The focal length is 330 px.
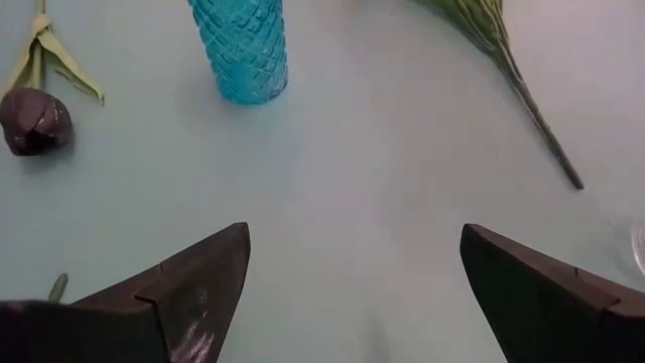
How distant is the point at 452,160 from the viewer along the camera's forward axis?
0.736ft

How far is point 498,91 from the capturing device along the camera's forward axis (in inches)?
10.12

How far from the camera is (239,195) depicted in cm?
20.7

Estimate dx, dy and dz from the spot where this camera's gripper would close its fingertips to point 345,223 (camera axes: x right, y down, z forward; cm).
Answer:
(0.1, 0.6, 9.2)

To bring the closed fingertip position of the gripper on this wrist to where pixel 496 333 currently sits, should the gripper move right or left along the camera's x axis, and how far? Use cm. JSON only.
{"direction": "right", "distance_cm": 3.5}

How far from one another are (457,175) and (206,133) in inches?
6.86

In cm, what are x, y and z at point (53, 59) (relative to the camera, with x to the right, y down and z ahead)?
(-20.8, -9.3, 24.5)

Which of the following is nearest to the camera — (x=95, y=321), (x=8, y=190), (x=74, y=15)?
(x=95, y=321)

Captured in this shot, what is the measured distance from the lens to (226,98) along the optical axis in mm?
241

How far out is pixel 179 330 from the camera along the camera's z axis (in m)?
0.066

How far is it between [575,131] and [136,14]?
1.205 ft

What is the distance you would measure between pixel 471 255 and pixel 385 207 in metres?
0.108

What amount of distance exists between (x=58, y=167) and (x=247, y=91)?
0.132 meters

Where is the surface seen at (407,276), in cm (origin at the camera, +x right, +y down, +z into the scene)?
(4.6, 5.4, 18.6)

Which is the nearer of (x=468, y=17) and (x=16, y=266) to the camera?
(x=16, y=266)

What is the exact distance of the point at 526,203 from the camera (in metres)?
0.211

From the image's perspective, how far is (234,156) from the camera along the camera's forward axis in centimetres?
22.0

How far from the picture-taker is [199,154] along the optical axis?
8.62 inches

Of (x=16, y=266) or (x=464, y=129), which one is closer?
(x=16, y=266)

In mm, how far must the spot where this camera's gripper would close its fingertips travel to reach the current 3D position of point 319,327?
88

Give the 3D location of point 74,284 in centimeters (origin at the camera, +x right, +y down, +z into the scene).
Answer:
(-14.0, 5.7, 17.9)

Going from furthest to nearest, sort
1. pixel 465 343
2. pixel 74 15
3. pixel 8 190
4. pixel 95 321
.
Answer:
pixel 74 15 > pixel 8 190 > pixel 465 343 > pixel 95 321

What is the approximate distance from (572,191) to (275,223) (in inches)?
7.75

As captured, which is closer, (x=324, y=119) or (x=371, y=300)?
(x=371, y=300)

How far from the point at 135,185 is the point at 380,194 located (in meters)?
0.157

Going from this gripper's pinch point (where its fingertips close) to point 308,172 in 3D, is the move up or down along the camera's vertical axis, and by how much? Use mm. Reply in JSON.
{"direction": "up", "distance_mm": 25}

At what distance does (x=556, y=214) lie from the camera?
0.680 ft
